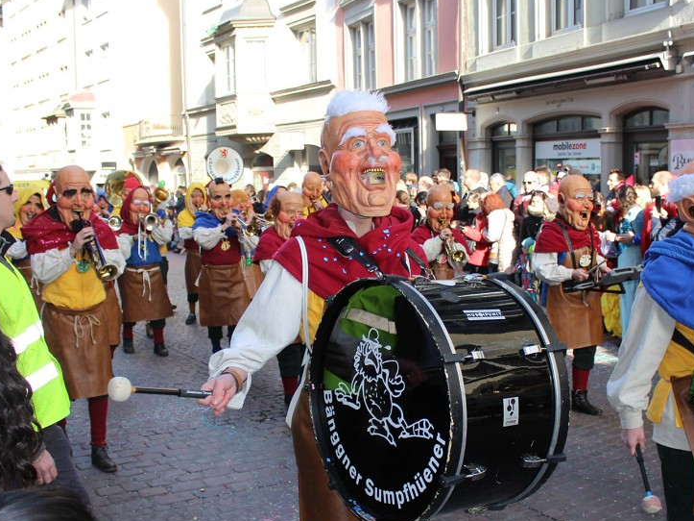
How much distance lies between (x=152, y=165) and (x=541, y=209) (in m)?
30.2

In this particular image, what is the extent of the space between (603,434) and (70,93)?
44535 mm

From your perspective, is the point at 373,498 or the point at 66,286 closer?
the point at 373,498

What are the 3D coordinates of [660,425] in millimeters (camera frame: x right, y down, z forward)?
(1291, 677, 3383)

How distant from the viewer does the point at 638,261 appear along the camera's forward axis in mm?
8763

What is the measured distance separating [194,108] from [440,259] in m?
26.8

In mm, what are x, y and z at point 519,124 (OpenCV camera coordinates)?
(3506, -2753, 16906)

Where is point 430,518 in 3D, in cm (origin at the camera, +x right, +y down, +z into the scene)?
(25, 76, 245)

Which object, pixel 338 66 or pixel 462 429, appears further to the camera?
pixel 338 66

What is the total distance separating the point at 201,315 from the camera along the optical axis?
29.0 ft

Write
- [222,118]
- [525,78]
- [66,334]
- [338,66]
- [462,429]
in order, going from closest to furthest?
[462,429]
[66,334]
[525,78]
[338,66]
[222,118]

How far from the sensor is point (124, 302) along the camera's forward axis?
953 centimetres

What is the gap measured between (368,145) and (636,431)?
160cm

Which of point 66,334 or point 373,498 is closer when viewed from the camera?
point 373,498

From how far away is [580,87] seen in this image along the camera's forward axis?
14884 mm

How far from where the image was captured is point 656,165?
13.8 meters

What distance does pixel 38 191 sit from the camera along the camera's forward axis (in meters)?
11.3

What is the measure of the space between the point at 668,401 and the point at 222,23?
2653 centimetres

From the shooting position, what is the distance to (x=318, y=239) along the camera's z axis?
10.4 feet

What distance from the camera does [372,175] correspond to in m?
3.18

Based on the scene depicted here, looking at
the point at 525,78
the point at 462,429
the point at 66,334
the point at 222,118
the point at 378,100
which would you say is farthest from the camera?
the point at 222,118

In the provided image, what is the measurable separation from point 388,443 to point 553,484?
2.88 m

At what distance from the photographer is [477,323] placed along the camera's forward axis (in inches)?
98.6
